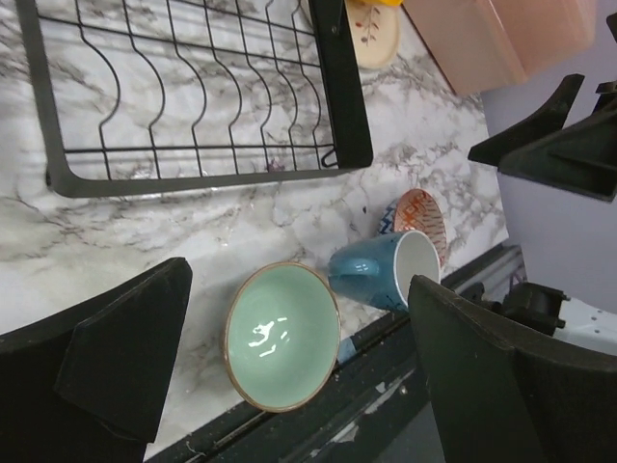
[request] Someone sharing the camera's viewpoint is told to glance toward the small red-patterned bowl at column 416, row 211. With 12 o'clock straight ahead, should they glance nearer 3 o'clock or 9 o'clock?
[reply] 3 o'clock
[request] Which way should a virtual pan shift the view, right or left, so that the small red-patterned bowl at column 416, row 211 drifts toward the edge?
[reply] left
